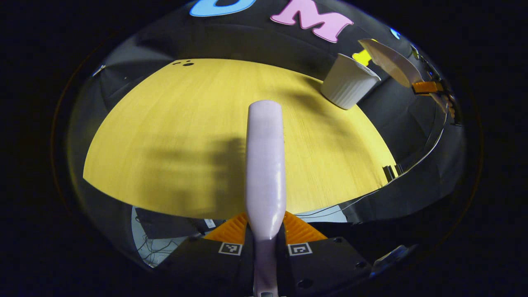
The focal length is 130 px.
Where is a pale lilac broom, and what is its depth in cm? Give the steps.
Pixel: (266, 161)
Edges: (245, 198), (286, 198)
Apparent span = 286 - 245 = 41 px
True span ≈ 3.4 cm
Depth = focal length × true span / apparent span = 130 × 3.4 / 41 = 10.8 cm
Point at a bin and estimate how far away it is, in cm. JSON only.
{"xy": [348, 82], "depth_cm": 35.7}
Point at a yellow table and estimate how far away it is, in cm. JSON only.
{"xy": [165, 136], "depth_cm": 18.2}
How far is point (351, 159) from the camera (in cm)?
28.6
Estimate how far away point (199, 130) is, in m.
0.210
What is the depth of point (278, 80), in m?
0.425
